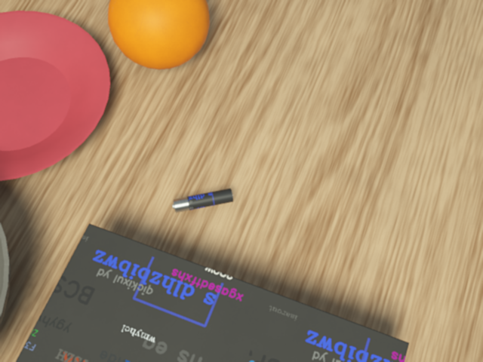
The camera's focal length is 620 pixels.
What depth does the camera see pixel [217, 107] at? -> 50.6 centimeters.
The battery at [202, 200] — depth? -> 45.8 centimeters.
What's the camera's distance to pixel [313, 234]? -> 45.7 centimeters.
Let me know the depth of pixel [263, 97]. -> 51.0 centimeters.
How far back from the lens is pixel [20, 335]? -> 42.4 centimeters.
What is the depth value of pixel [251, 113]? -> 50.3 centimeters.
